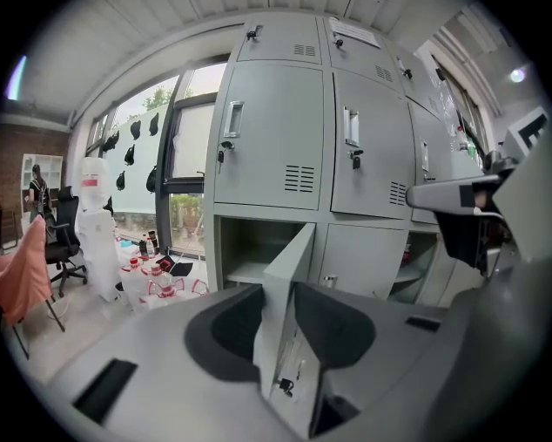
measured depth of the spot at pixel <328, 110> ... 26cm
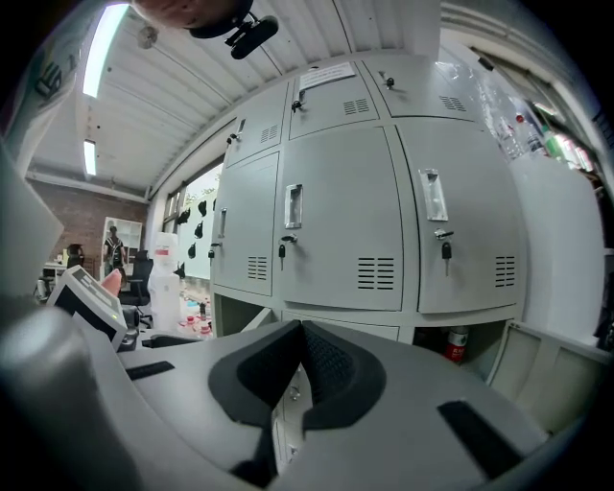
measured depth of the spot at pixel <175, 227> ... 227cm
